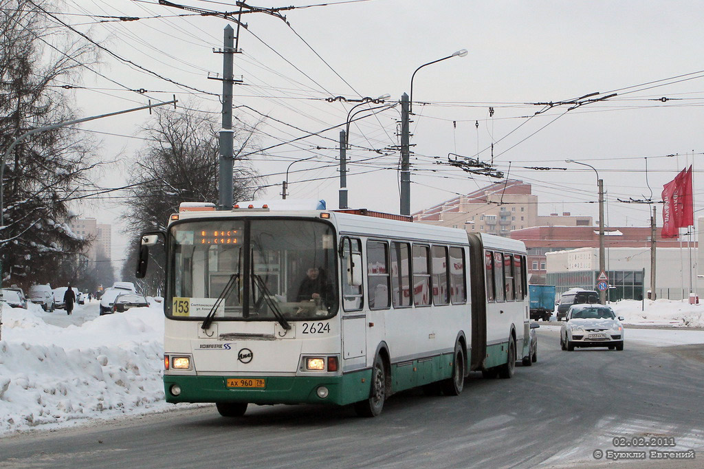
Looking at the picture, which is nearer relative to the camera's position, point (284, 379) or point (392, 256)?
point (284, 379)

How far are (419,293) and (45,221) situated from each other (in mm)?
32328

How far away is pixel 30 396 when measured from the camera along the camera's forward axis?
1260cm

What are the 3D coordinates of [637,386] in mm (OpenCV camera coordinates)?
(4924, 2613, 17875)

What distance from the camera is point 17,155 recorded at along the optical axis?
138 feet

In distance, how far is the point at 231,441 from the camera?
10.7 meters

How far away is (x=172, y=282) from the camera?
1227 cm

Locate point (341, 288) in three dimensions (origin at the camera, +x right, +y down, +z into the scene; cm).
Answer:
(-12, 62, 1191)

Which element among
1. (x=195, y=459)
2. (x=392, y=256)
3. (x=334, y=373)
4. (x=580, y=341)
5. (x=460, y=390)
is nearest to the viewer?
(x=195, y=459)

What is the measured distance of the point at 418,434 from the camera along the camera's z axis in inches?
443

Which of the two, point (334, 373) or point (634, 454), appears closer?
point (634, 454)

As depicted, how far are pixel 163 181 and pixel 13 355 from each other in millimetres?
48584

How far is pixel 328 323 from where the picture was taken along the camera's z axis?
1170cm

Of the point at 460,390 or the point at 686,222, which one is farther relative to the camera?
the point at 686,222

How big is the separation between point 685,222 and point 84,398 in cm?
4353

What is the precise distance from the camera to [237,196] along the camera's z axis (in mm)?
71188

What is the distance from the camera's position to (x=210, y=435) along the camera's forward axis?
442 inches

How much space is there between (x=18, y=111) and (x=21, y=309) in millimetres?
10243

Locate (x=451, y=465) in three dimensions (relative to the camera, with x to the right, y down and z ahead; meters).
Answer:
(0.87, 2.01, 9.04)

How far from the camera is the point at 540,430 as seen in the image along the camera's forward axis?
11555 mm

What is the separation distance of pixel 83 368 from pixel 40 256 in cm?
3336

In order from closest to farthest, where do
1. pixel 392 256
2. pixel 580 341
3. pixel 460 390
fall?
pixel 392 256, pixel 460 390, pixel 580 341

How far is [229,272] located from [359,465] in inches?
145
